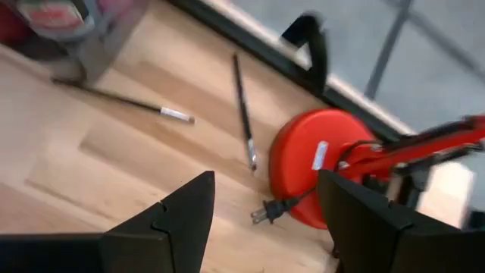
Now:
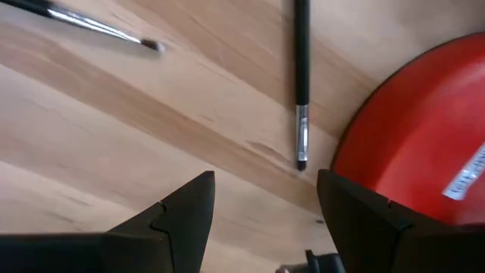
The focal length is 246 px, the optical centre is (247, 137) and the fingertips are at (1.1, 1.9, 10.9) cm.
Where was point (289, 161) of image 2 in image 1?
[249, 167]
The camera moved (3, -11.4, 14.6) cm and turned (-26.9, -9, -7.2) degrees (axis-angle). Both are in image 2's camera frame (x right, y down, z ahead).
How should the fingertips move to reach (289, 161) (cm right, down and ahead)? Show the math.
Match in image 1: (249, 167)
Lens distortion: small
Without the rotation = (249, 167) rotated by (26.9, 9, 7.2) degrees = (294, 50)
Disparity in y = 50 - 161 = -111 px
Pixels from centre = 50 - 137 = -87 px
Depth = (focal length * move down - pixels from centre * move ahead) / disparity = (246 * (-11.4) - (-87) * 14.6) / (-111) = (-2804.4 - (-1270.2)) / (-111) = -1534.2 / (-111) = 13.8 cm
Right of the camera = (x - centre x) * depth / focal length = (289 - 247) * 13.8 / 246 = 2.4 cm
Down from the camera = (y - centre y) * depth / focal length = (161 - 137) * 13.8 / 246 = 1.3 cm
From the fingertips = (right, down, depth) - fingertips = (2.4, 1.3, 13.8) - (1.1, 1.9, 10.9) = (1.3, -0.6, 2.9) cm
Between the fingers? no
